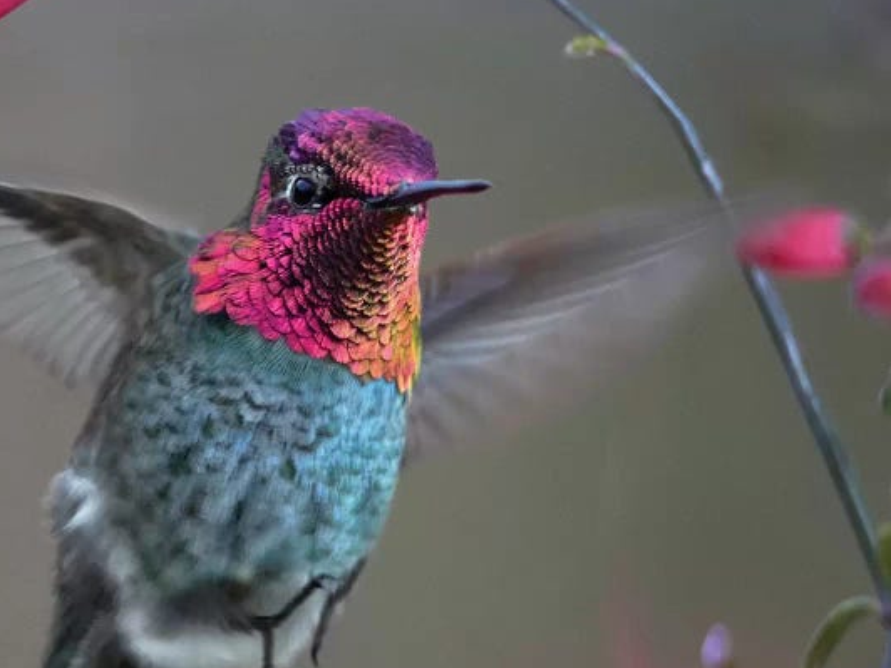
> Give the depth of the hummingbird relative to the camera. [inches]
9.2
